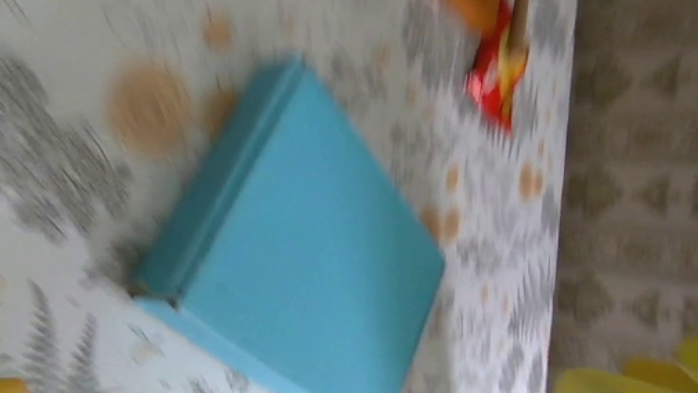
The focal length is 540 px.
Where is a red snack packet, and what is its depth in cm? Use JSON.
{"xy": [495, 72], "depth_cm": 45.7}
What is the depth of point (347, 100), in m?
0.33
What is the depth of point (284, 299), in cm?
25.3
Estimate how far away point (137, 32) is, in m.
0.22
